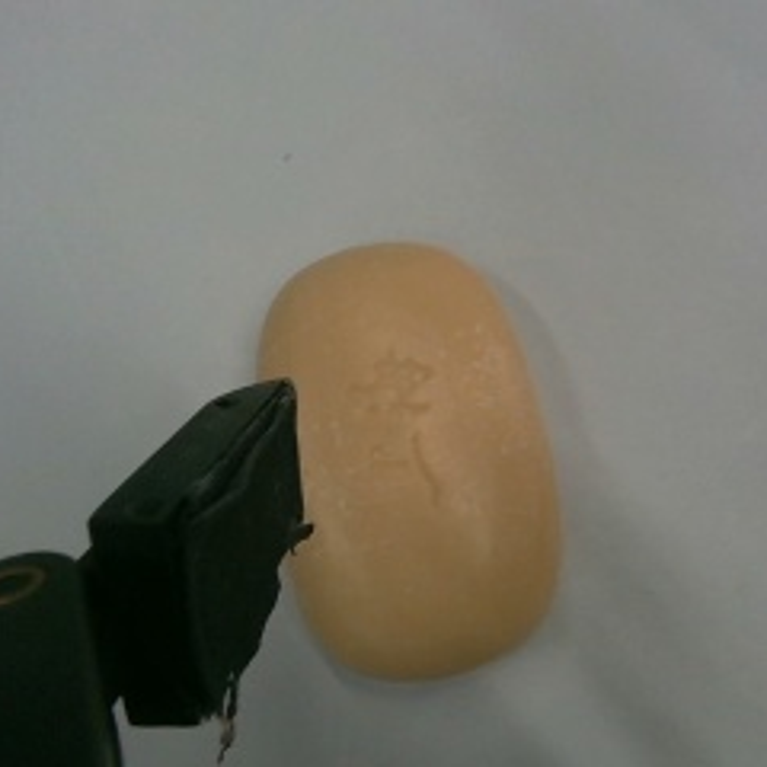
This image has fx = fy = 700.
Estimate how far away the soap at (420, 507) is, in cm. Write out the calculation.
Real span ≈ 9.1 cm
Endpoints: (376, 244), (448, 672)
Span in pixels = sqrt((448 - 376)^2 + (672 - 244)^2) = 434 px
Distance = focal length * real span / span in pixels = 700 * 9.1 / 434 = 14.7 cm
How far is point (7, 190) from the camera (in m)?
0.179
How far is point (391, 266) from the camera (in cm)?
15.1
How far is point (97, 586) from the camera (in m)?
0.065
